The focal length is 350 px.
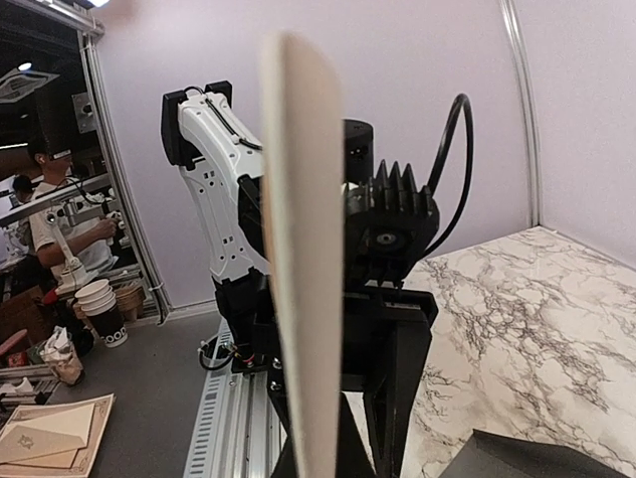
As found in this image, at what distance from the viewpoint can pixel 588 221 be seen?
2.122 feet

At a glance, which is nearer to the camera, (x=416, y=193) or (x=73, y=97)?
(x=416, y=193)

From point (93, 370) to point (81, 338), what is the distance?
0.13 m

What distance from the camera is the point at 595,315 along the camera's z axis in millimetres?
429

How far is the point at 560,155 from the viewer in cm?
69.9

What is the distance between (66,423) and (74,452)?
0.08 meters

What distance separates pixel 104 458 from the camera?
367 millimetres

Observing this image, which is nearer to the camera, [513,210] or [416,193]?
[416,193]

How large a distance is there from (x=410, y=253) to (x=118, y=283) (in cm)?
122.6

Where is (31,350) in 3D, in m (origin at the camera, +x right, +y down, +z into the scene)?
(-2.111, 0.832, 1.853)

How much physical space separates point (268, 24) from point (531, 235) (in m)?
0.80

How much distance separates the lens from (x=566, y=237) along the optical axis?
0.70 m

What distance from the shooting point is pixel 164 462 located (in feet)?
1.19

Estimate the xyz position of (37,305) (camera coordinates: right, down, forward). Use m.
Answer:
(-2.286, 0.548, 2.146)

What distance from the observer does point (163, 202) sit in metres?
0.74

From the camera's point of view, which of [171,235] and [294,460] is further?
[171,235]

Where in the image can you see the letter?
(302, 249)

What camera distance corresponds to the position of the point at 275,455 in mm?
363
